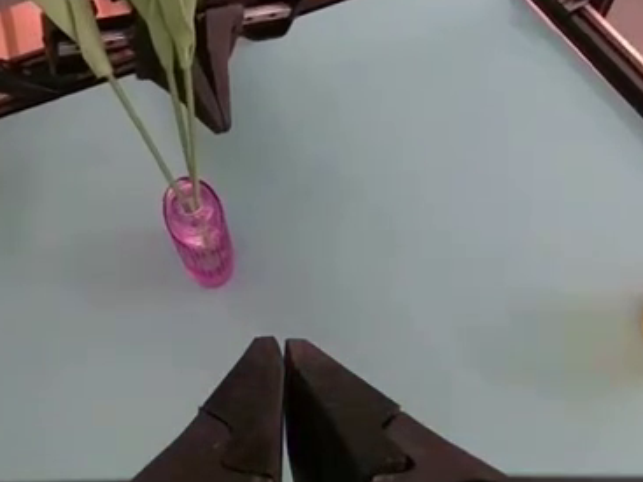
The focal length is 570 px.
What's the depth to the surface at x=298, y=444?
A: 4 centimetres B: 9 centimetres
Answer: B
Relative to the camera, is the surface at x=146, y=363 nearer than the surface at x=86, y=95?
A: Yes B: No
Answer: A
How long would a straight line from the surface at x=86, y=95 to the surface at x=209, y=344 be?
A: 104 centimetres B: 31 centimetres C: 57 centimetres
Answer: B
